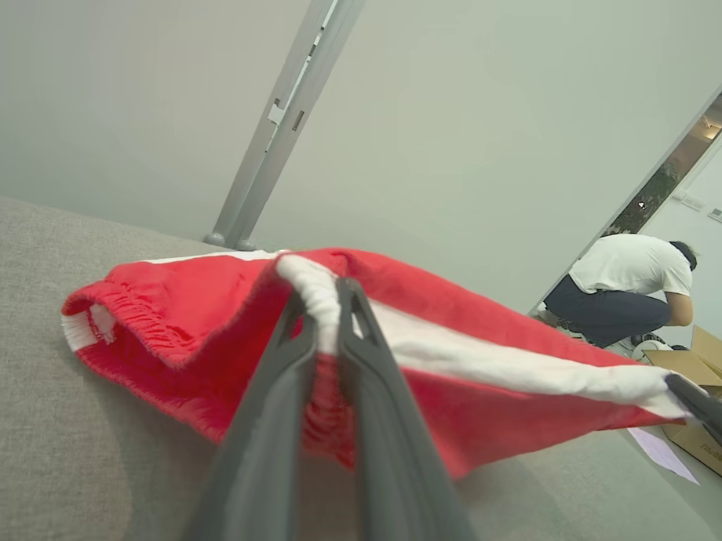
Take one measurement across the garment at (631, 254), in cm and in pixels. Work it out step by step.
Physical size ≈ 32.4 cm
Edges: (630, 291), (632, 233)
Size in the image = sqrt((632 - 630)^2 + (291 - 233)^2) = 58 px
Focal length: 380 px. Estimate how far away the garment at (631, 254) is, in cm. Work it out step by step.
Depth = focal length * physical size / size in the image = 380 * 32.4 / 58 = 212.3 cm
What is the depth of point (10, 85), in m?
0.475
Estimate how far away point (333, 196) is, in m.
0.757
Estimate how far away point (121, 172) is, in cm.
58.8
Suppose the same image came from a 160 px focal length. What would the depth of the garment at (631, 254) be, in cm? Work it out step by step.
Depth = focal length * physical size / size in the image = 160 * 32.4 / 58 = 89.4 cm
